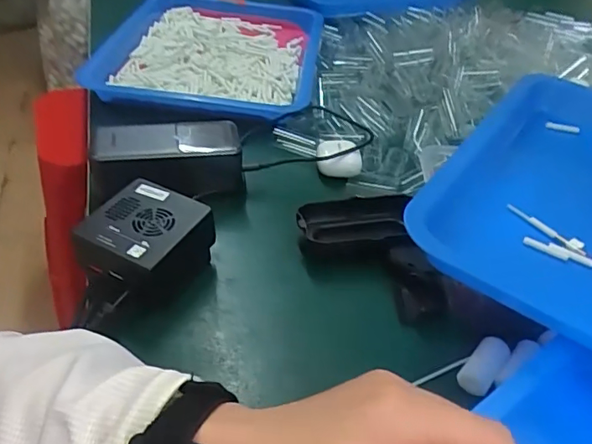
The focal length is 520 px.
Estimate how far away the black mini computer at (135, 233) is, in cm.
38.4
